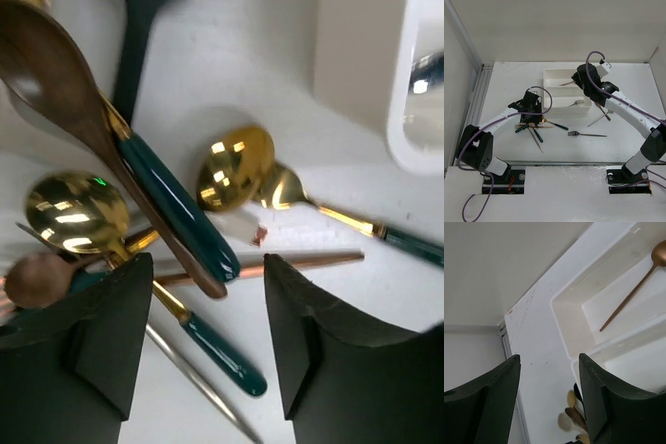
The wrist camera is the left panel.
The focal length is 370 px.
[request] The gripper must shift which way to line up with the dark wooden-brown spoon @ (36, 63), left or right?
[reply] left
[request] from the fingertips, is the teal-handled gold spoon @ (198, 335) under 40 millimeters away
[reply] No
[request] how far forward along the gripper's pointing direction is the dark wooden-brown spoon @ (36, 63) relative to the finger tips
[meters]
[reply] 0.051
